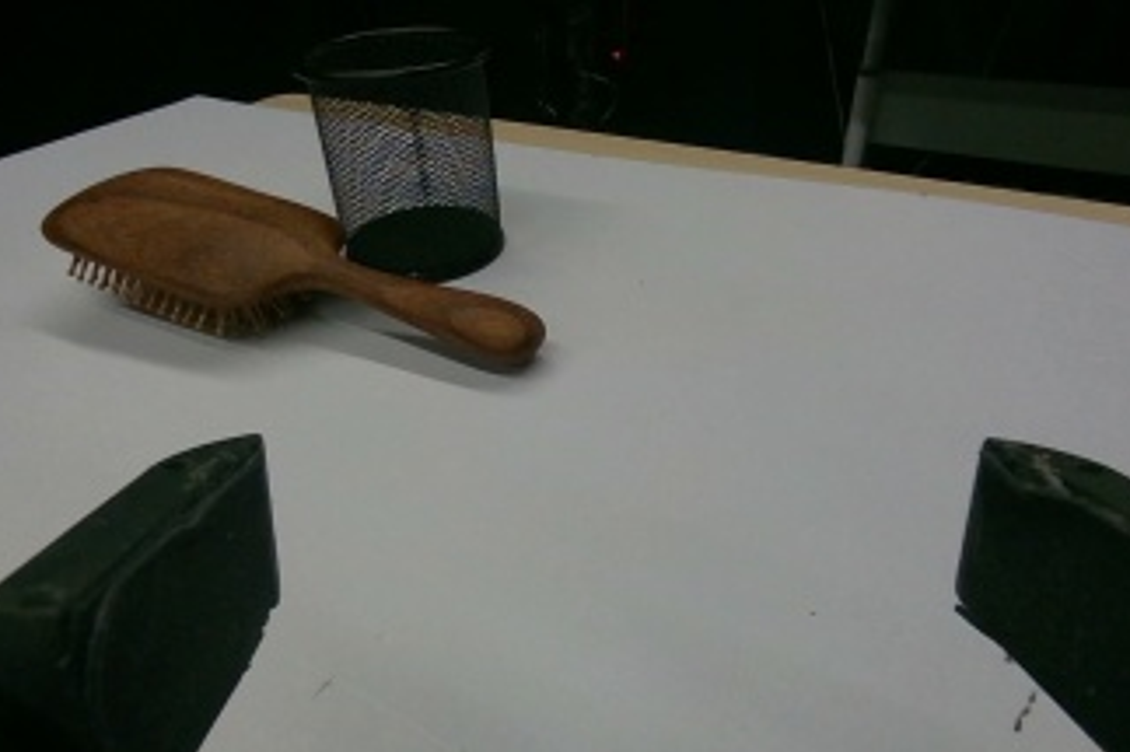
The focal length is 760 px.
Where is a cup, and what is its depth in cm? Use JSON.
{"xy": [397, 78], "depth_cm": 30.7}
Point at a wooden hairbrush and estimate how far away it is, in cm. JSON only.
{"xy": [211, 253], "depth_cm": 31.4}
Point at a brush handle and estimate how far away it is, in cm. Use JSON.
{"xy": [481, 323], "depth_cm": 29.1}
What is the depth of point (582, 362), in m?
0.307
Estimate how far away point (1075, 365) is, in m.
0.286
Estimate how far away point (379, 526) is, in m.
0.240
